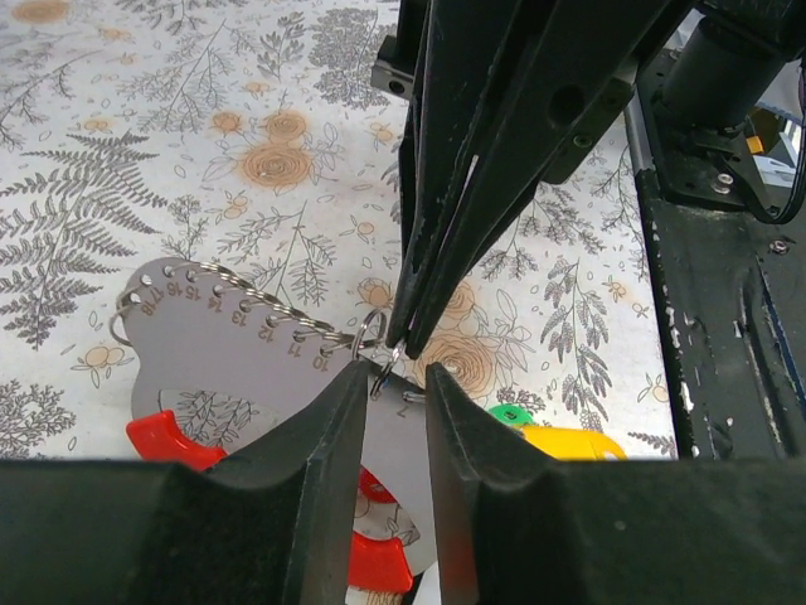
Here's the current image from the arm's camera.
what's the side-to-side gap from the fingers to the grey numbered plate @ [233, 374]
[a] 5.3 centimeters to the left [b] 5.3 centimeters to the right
a
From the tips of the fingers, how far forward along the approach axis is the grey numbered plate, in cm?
0.5 centimeters
